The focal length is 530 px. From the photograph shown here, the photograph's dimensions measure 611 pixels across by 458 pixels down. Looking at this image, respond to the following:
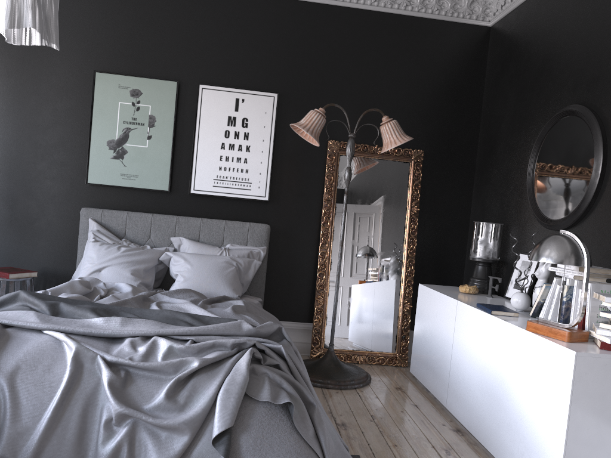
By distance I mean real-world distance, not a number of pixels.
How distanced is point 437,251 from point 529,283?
1.45 m

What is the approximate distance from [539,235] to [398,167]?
1.65 meters

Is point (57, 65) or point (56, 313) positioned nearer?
point (56, 313)

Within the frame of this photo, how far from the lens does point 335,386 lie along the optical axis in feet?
14.4

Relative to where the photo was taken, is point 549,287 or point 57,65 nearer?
point 549,287

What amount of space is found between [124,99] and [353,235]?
8.44 feet

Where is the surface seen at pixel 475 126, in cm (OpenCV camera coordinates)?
(176, -117, 547)

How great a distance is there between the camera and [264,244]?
516cm

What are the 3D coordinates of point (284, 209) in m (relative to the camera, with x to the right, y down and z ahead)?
(-0.21, -0.31, 5.32)

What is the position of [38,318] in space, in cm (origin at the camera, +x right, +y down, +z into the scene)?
(-147, 44, 291)

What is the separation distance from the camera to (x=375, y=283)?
17.4 ft

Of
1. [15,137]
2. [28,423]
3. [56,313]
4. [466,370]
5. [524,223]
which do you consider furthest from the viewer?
[15,137]

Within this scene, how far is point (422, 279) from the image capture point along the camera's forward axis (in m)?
5.50

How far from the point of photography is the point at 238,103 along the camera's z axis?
516cm

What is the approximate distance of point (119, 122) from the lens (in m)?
5.05

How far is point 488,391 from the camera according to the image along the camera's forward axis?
3.41 meters

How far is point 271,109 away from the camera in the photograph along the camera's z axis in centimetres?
519

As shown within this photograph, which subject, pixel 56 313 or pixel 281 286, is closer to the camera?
pixel 56 313

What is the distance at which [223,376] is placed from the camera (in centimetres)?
261

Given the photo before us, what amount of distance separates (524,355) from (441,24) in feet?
12.1

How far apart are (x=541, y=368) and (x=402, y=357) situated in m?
2.50

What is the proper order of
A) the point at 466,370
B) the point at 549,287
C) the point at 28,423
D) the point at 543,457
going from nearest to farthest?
the point at 28,423 → the point at 543,457 → the point at 549,287 → the point at 466,370

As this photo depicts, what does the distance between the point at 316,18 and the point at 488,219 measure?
2602mm
